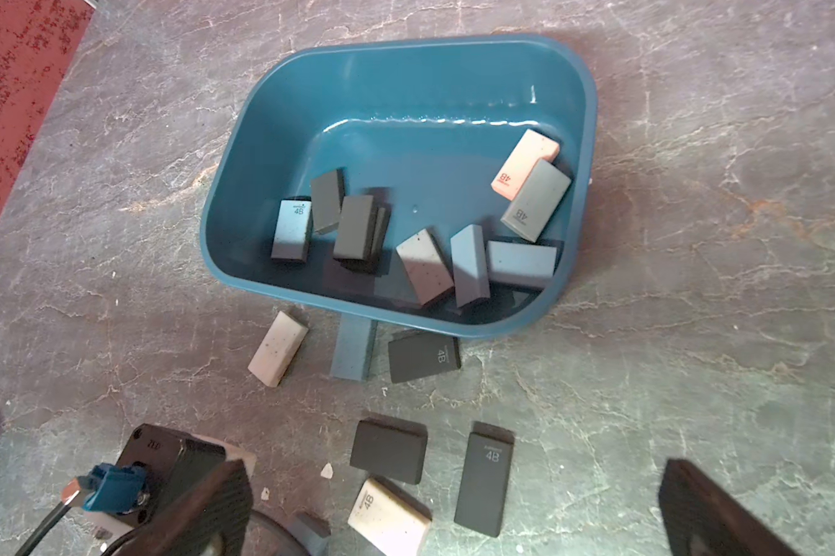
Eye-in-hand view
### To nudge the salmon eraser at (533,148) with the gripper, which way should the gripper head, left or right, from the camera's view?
Right

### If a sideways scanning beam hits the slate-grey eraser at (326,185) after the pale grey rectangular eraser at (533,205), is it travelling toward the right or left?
Left

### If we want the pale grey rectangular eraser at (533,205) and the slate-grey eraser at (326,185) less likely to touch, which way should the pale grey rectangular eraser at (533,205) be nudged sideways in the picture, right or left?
Right

